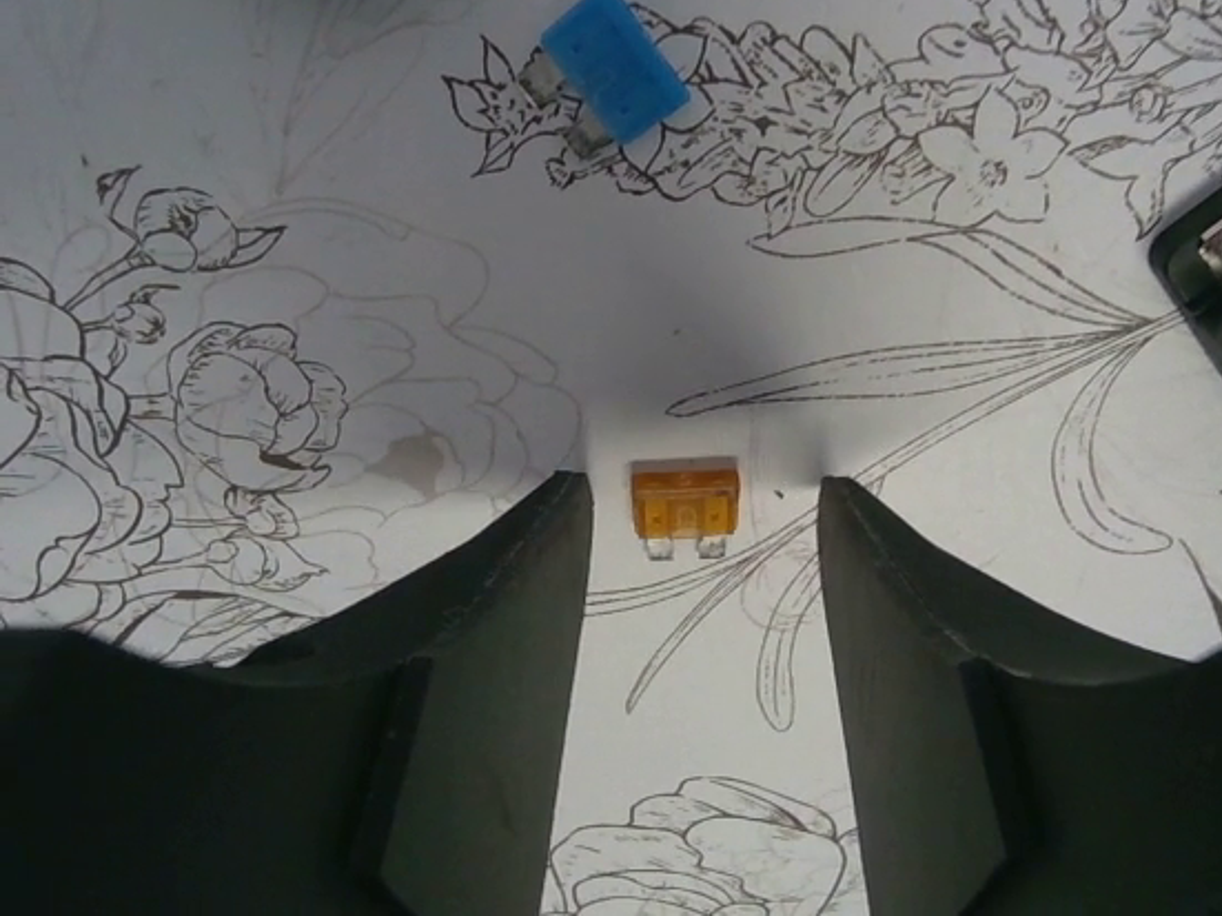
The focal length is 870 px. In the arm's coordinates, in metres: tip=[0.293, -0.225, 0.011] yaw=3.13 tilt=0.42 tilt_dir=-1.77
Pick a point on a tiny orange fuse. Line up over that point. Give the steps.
Tiny orange fuse: at (681, 500)
Spot straight below the gripper: (673, 480)
Gap right in the picture ≈ 0.002 m
Gap up in the picture ≈ -0.003 m
Picture right, in the arm's axes = (cos(yaw), sin(yaw)) = (cos(3.13), sin(3.13)) = (-1.000, 0.012)
Picture up, in the arm's axes = (-sin(yaw), cos(yaw)) = (-0.012, -1.000)
Move = gap right × picture right + gap up × picture up = 0.002 × (-1.000, 0.012) + (-0.003) × (-0.012, -1.000) = (-0.002, 0.003) m
New position = tip + move = (0.293, -0.225) + (-0.002, 0.003) = (0.291, -0.222) m
Length of the move = √((-0.002)² + 0.003²) = 0.004 m
Lined up before moving (within 0.02 m)? 0.004 < 0.02, so yes
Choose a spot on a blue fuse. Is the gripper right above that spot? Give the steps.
Blue fuse: at (599, 52)
Spot straight below the gripper: (673, 480)
Gap right in the picture ≈ -0.008 m
Gap up in the picture ≈ 0.072 m
Picture right, in the arm's axes = (cos(yaw), sin(yaw)) = (cos(3.13), sin(3.13)) = (-1.000, 0.012)
Picture up, in the arm's axes = (-sin(yaw), cos(yaw)) = (-0.012, -1.000)
Move = gap right × picture right + gap up × picture up = -0.008 × (-1.000, 0.012) + 0.072 × (-0.012, -1.000) = (0.007, -0.072) m
New position = tip + move = (0.293, -0.225) + (0.007, -0.072) = (0.300, -0.297) m
Length of the move = √(0.007² + (-0.072)²) = 0.072 m
Lined up (within 0.02 m)? 0.072 ≥ 0.02, so no
